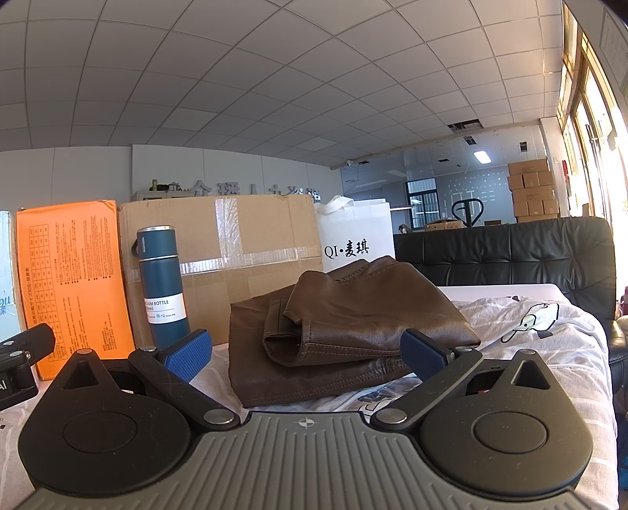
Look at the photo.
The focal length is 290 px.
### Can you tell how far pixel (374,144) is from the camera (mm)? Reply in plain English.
The camera sees pixel (374,144) at a depth of 4770 mm.

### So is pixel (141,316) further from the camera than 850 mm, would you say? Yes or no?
No.

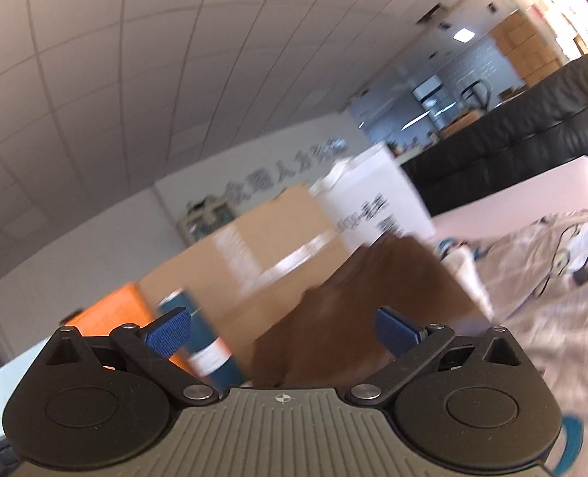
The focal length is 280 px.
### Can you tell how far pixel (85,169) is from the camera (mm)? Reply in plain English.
The camera sees pixel (85,169) at a depth of 2318 mm.

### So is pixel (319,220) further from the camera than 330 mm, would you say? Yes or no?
Yes.

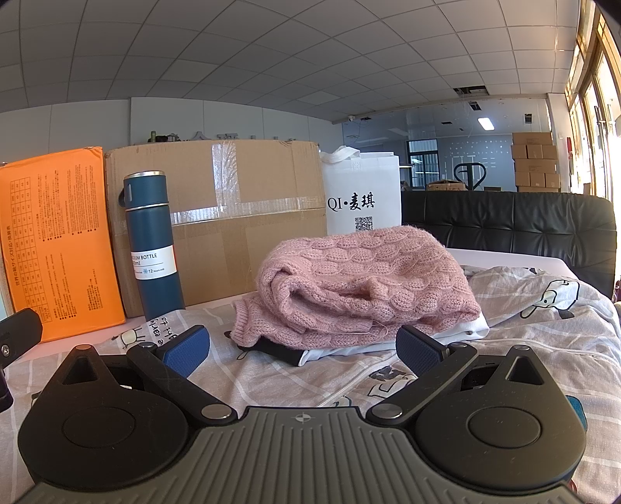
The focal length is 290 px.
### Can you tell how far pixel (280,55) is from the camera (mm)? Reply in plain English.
The camera sees pixel (280,55) at a depth of 2669 mm.

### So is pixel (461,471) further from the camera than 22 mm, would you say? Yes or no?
Yes.

